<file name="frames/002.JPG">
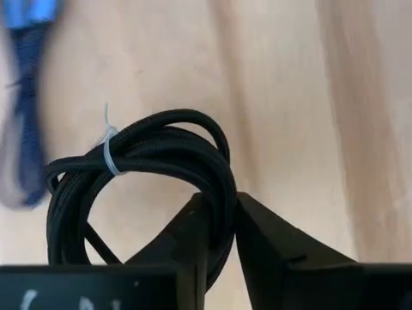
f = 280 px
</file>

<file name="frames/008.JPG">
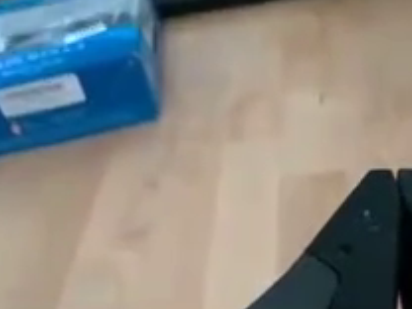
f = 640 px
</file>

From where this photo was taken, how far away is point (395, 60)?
Approx. 0.549 m.
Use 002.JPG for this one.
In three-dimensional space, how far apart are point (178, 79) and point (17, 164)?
Approx. 0.131 m.
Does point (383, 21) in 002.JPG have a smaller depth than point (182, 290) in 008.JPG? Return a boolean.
True
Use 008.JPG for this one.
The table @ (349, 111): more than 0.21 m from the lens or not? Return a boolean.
True
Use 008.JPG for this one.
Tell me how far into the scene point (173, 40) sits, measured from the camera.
Approx. 0.680 m.
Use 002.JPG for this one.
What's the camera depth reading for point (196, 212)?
Approx. 0.082 m.
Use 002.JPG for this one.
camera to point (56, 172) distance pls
Approx. 0.102 m.
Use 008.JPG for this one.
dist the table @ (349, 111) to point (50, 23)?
Approx. 0.294 m.
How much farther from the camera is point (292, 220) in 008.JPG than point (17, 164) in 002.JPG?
0.251 m.
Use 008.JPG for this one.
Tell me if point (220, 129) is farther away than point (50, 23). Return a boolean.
False
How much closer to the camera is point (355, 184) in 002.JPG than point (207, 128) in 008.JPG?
0.387 m.
